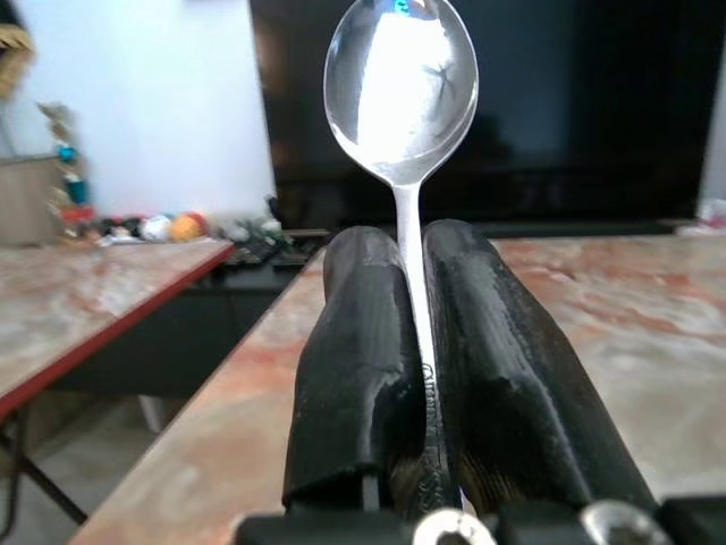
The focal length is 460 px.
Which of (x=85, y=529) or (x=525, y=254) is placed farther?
(x=525, y=254)

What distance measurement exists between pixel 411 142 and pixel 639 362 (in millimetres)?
397

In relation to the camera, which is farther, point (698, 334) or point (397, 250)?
point (698, 334)

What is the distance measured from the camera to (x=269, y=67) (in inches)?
36.32

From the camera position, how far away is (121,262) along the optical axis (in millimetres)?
902

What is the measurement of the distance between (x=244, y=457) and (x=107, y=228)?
40.77 inches

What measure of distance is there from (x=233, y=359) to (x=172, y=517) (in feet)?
0.678

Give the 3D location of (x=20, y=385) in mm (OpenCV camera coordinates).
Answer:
(-350, 121, 462)

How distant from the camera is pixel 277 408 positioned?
39.5 centimetres

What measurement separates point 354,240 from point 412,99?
4.6 centimetres

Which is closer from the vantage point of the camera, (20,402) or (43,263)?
(20,402)

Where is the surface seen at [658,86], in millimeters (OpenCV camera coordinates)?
(552, -336, 852)

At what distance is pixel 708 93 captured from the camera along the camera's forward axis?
0.844m

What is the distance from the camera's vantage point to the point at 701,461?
0.968 ft

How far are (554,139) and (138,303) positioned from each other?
32.01 inches

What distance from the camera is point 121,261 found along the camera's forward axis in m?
0.910

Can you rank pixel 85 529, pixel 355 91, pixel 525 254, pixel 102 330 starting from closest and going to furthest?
1. pixel 355 91
2. pixel 85 529
3. pixel 102 330
4. pixel 525 254

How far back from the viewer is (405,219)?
0.111m

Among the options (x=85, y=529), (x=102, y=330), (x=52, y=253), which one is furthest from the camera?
(x=52, y=253)

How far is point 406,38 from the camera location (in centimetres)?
11.7

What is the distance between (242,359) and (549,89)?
76.5cm

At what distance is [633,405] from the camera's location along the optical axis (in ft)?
1.167

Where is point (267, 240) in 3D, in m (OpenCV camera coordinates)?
(-0.245, -0.066, 1.156)
